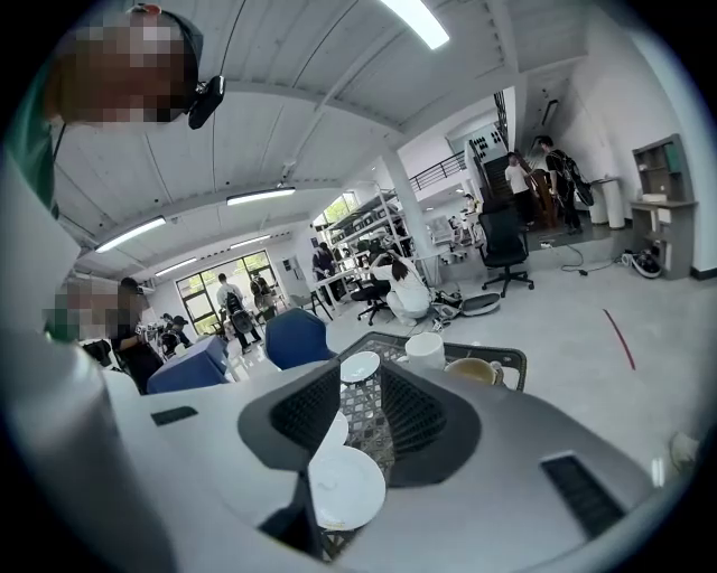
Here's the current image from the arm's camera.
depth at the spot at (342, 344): 217.4 cm
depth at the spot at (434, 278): 304.0 cm
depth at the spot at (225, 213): 286.3 cm
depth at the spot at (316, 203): 459.4 cm
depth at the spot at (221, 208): 262.1 cm
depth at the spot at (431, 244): 287.0 cm
